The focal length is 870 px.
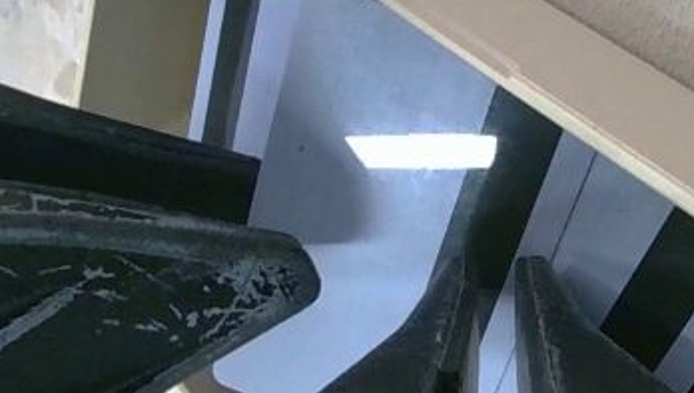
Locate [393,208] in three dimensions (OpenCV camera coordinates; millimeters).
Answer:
(9, 2, 159)

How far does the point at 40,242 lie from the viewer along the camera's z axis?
0.414ft

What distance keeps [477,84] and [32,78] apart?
0.225 meters

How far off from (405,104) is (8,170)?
0.065m

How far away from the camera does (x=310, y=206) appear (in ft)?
0.551

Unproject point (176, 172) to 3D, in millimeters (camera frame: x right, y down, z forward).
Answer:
(-29, -4, 159)

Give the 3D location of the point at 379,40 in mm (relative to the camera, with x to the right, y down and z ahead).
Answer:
(6, -28, 155)

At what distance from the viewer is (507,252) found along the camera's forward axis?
0.493 feet

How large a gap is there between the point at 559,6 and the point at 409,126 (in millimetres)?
35

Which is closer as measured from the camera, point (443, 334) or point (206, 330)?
point (443, 334)

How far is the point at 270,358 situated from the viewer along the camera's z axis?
178 millimetres

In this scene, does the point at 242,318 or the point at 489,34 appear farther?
the point at 242,318

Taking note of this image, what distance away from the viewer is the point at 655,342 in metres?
0.126

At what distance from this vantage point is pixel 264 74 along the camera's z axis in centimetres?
17.7

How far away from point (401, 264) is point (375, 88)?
1.27 inches

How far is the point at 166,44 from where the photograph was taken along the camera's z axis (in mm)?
203

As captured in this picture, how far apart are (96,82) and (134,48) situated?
11mm

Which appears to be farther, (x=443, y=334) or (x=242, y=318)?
(x=242, y=318)

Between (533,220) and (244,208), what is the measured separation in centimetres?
5.4

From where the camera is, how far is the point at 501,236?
150 millimetres

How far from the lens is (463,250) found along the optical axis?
0.154m
